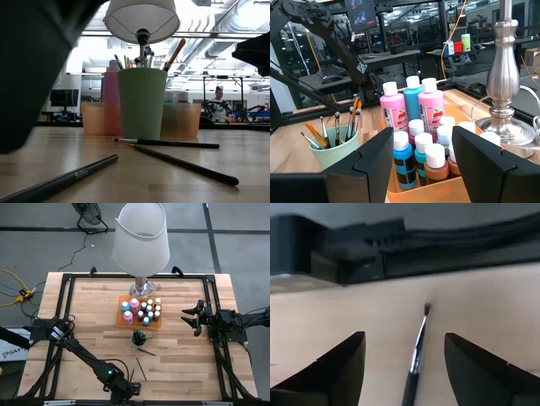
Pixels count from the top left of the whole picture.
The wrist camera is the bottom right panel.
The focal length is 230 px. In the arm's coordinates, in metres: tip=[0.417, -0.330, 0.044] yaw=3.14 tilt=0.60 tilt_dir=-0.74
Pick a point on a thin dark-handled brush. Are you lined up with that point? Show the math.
Thin dark-handled brush: pixel (416, 354)
Going straight down, the gripper lands at: (422, 342)
Error right in the picture ≈ -0.004 m
Error up in the picture ≈ -0.007 m
Picture right, in the arm's axes = (cos(yaw), sin(yaw)) = (cos(3.14), sin(3.14)) = (-1.000, 0.002)
Picture up, in the arm's axes = (-sin(yaw), cos(yaw)) = (-0.002, -1.000)
Move = error right × picture right + error up × picture up = -0.004 × (-1.000, 0.002) + (-0.007) × (-0.002, -1.000) = (0.004, 0.007) m
New position = tip + move = (0.417, -0.330) + (0.004, 0.007) = (0.421, -0.323) m
Distance to move = √(0.004² + 0.007²) = 0.008 m
Lined up (within 0.02 m)? 0.008 < 0.02, so yes
